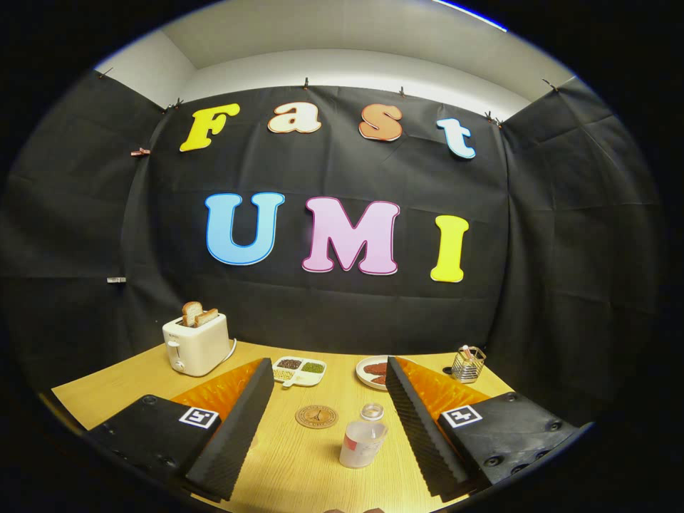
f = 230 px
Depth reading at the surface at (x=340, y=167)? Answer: 82.7 cm
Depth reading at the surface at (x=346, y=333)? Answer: 80.3 cm
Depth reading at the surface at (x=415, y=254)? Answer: 83.1 cm
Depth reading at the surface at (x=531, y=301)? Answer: 73.2 cm
